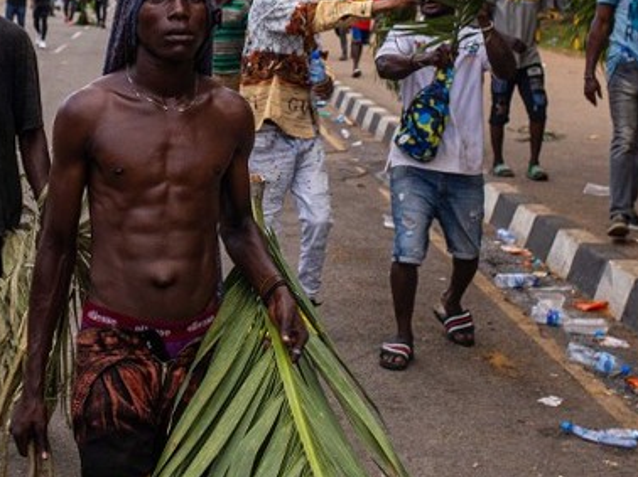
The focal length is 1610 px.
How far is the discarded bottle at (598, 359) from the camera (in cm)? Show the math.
Edges: (566, 345), (630, 372)
Real size ≈ 30.7 cm
Apparent size = sqrt((630 - 566)^2 + (372 - 345)^2) = 69 px
Depth = focal length * real size / apparent size = 1610 * 30.7 / 69 = 716.3 cm
